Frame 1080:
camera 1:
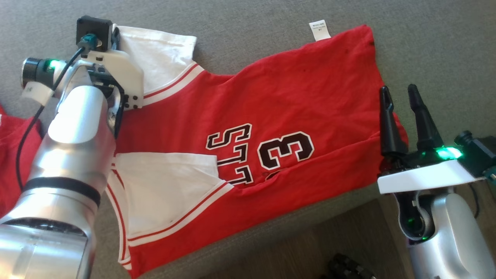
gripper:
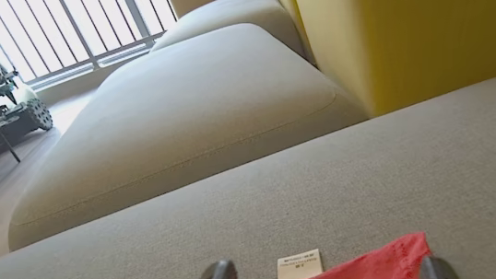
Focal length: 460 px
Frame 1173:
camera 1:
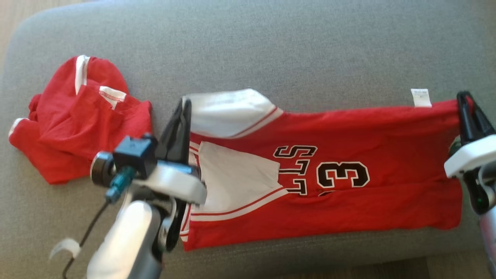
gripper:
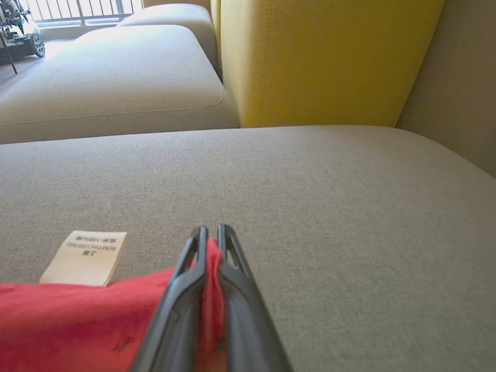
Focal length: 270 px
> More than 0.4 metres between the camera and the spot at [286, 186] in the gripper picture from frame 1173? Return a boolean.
False
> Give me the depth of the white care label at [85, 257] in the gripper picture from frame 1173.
0.19 metres.
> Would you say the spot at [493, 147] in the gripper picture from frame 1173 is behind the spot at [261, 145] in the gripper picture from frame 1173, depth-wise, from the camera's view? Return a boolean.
True
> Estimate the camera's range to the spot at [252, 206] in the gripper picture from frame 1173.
I'd estimate 0.25 metres.
